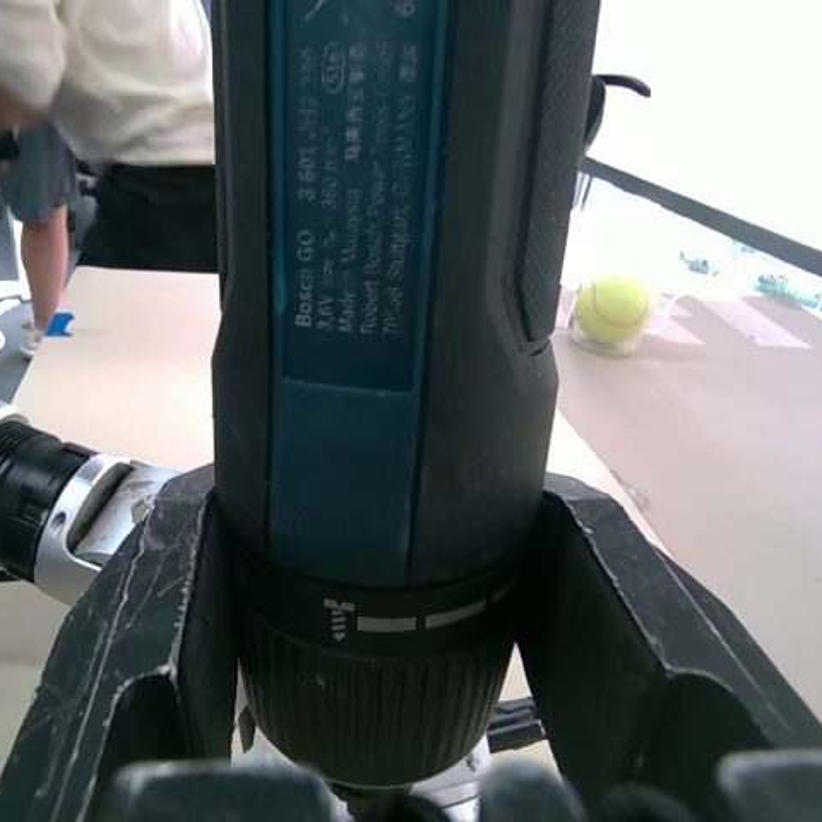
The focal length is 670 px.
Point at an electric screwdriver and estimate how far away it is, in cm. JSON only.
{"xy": [396, 163], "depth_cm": 5.8}
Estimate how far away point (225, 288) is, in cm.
6.8
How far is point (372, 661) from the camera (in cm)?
7.4
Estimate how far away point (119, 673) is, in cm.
5.8
